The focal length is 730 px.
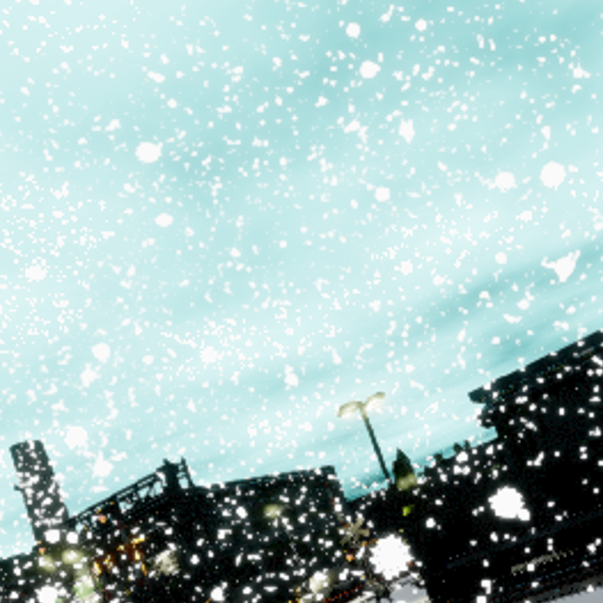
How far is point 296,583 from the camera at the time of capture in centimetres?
7228

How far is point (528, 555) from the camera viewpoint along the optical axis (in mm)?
24917

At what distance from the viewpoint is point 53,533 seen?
9144mm

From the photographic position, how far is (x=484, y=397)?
44.8 metres

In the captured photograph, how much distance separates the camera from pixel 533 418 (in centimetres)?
4348

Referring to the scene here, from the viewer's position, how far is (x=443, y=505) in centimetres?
2748

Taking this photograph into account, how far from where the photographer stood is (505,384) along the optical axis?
43.9 m
